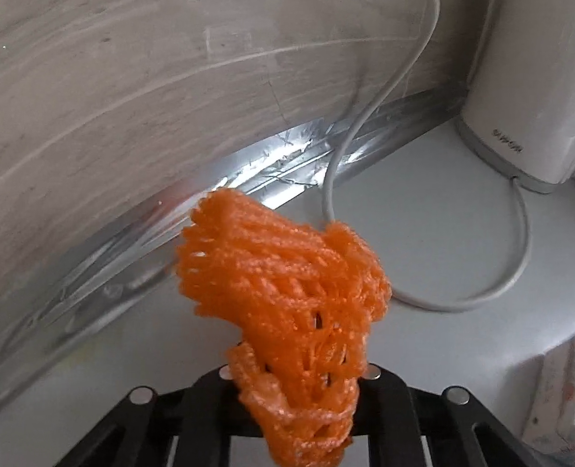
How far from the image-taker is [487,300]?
145 mm

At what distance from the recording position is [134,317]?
139mm

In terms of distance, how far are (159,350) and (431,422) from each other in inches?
4.97

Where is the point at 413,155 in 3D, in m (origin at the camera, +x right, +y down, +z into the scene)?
(0.112, -0.071, 0.235)

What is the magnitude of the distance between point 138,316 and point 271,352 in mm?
104

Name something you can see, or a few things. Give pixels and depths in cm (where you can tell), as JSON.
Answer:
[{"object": "orange foam net", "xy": [289, 302]}, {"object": "grey stone wall", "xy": [92, 86], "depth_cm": 8.0}, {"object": "shiny metal strip", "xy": [163, 245], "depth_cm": 14.8}]

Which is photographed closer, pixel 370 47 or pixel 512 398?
pixel 512 398

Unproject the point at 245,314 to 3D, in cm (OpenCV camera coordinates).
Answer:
(-1.2, 2.2, 7.8)

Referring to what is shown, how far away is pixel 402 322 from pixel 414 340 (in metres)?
0.012

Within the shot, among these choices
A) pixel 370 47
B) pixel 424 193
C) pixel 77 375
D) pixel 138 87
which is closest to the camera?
pixel 138 87

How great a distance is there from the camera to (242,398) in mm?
66

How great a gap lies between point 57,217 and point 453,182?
0.272 metres

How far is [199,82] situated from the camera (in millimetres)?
113

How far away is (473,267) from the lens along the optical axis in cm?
16.1

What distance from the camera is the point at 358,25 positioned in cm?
14.5

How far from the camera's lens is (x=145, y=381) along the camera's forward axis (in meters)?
0.118

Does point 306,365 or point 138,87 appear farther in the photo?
point 138,87

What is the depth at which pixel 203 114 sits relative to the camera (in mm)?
126
